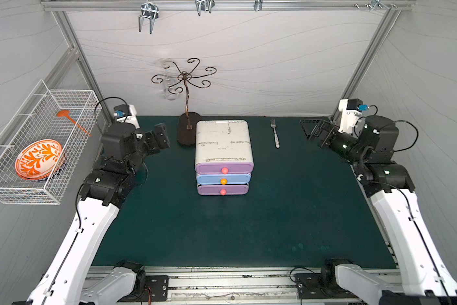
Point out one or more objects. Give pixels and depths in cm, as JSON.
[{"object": "blue middle drawer", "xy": [201, 179], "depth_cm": 86.5}, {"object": "metal mug tree stand", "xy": [188, 124], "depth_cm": 115.0}, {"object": "orange spatula", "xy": [64, 113], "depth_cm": 80.3}, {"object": "single metal hook", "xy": [258, 2], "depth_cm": 79.9}, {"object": "silver fork", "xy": [273, 121], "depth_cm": 121.4}, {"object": "orange patterned plate", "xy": [39, 159], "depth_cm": 64.9}]
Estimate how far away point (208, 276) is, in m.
0.78
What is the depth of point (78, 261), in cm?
39.8
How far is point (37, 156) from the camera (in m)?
0.65
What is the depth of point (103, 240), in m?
0.46
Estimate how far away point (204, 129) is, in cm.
87.9
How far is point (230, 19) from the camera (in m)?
0.89
